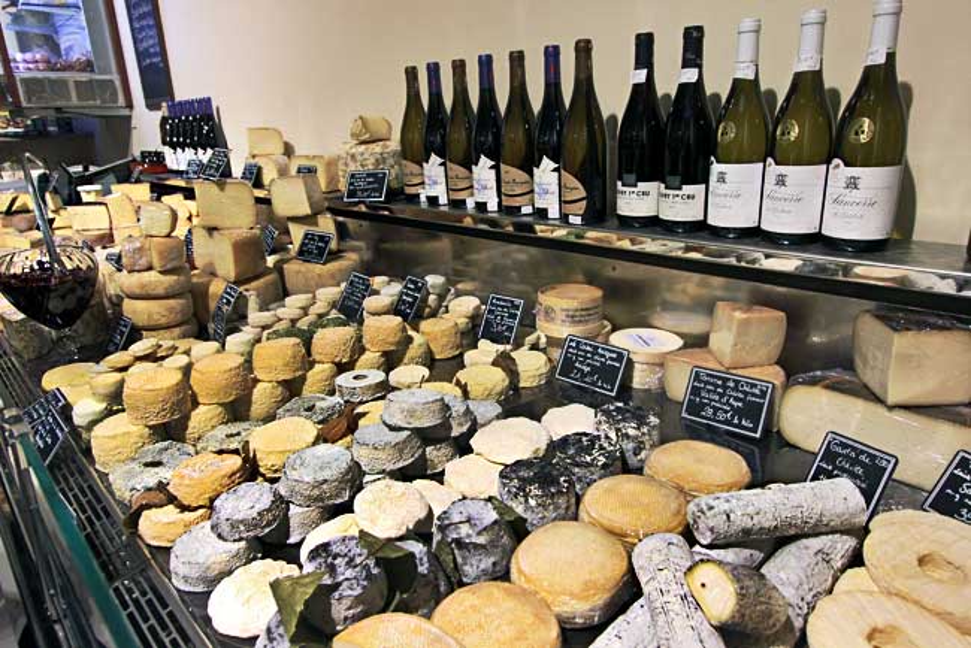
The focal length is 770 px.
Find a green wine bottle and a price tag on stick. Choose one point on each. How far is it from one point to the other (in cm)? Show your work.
Green wine bottle: at (799, 147), depth: about 98.2 cm
Price tag on stick: at (855, 466), depth: about 80.7 cm
Gap in the image plane: about 37.4 cm
Depth gap = 98.2 - 80.7 = 17.5 cm
Straight-line distance = sqrt(gap in the image plane^2 + depth gap^2) = sqrt(37.4^2 + 17.5^2) = 41.3 cm
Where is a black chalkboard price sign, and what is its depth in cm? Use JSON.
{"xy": [728, 402], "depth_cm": 97.3}
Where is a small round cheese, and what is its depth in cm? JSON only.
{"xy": [583, 577], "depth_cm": 69.7}
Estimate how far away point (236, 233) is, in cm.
145.8
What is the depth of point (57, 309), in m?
1.207
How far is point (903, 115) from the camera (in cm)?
93.0
